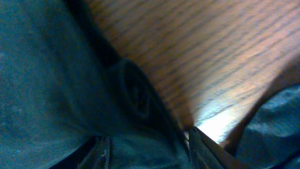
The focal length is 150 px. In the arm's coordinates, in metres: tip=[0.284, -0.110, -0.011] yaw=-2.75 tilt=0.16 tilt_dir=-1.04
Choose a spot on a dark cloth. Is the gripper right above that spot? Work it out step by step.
Dark cloth: pixel (47, 84)
Going straight down, the gripper lands at: (148, 139)
Offset right in the image ≈ -0.058 m
Offset up in the image ≈ 0.035 m
Image right, in the arm's axes = (cos(yaw), sin(yaw)) = (cos(-2.75), sin(-2.75)) = (-0.924, -0.382)
Image up, in the arm's axes = (-sin(yaw), cos(yaw)) = (0.382, -0.924)
Move = offset right · image right + offset up · image up = -0.058 · (-0.924, -0.382) + 0.035 · (0.382, -0.924) = (0.067, -0.010) m
Goal = tip + move = (0.284, -0.110) + (0.067, -0.010) = (0.351, -0.120) m
Distance to move = √(0.067² + (-0.010)²) = 0.068 m
Lined up (within 0.02 m)? 0.068 ≥ 0.02, so no
